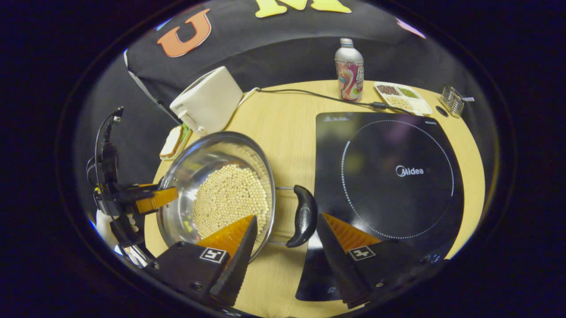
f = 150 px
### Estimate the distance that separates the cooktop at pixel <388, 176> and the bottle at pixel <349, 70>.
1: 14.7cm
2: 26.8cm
2: 26.8cm

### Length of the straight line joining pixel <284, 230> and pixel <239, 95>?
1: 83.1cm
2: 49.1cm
2: 49.1cm

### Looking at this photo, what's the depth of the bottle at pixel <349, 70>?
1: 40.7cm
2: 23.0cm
2: 23.0cm

